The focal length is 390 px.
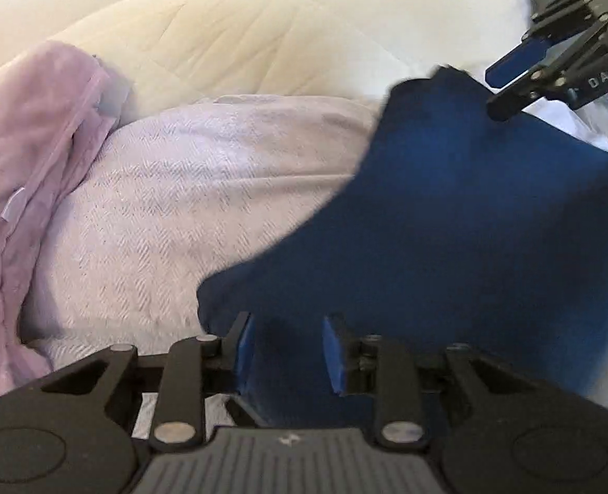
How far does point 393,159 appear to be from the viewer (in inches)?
10.35

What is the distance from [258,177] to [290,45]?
18.0 centimetres

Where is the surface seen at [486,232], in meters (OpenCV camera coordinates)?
(0.105, -0.008, 0.207)

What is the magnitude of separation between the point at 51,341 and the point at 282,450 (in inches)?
15.63

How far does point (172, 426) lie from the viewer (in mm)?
63

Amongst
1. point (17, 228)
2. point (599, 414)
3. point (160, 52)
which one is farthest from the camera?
point (160, 52)

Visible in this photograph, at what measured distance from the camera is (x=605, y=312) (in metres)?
0.159

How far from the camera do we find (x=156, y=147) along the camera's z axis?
416mm

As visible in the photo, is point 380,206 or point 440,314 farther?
point 380,206

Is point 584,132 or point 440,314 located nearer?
point 440,314

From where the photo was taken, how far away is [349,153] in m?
0.396

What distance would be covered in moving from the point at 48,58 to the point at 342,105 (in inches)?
15.01

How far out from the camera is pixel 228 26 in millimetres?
426

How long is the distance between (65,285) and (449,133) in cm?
39.5

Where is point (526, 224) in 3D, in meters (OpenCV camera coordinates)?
(0.132, -0.012, 0.203)

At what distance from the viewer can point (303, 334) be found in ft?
0.612

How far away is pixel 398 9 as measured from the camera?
0.402 m

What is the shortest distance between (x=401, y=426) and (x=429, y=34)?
474 mm

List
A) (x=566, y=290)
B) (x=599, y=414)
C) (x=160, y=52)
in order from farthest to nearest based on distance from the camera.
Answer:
(x=160, y=52) → (x=566, y=290) → (x=599, y=414)

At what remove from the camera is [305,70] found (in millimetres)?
433

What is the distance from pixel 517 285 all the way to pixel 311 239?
0.121 metres

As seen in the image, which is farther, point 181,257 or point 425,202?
point 181,257

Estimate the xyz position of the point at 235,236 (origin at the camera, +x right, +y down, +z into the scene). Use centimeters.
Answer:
(-6.3, -1.0, 35.7)
